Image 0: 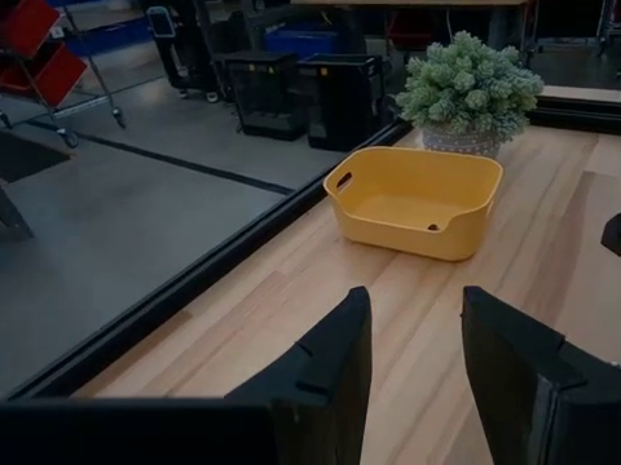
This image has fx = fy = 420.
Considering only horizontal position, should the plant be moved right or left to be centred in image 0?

left

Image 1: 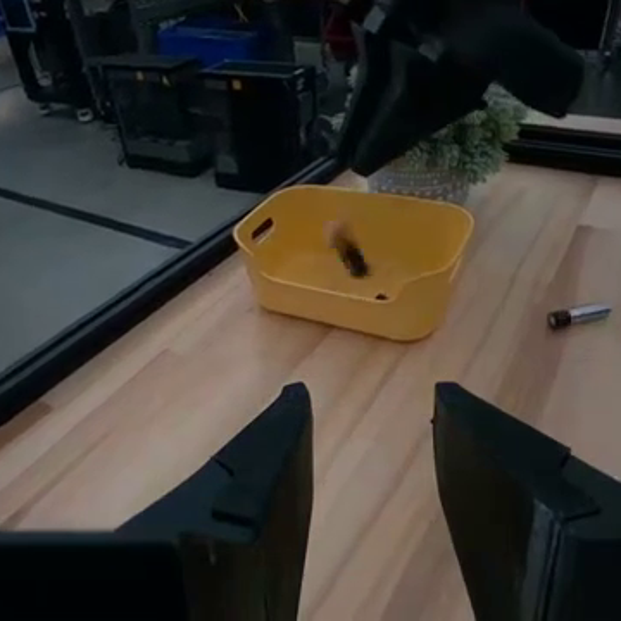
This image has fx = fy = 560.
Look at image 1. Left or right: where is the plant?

right

